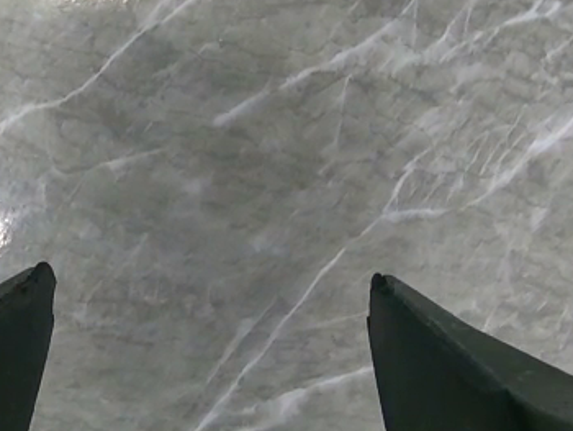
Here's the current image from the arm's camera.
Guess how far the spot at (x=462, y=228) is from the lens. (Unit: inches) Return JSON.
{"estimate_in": 11.5}
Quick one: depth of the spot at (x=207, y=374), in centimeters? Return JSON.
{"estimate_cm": 27.4}
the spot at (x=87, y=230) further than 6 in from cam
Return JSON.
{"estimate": true}
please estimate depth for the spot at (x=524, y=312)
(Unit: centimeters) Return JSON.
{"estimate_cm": 31.4}
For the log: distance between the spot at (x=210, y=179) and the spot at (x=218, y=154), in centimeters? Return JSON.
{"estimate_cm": 1.0}
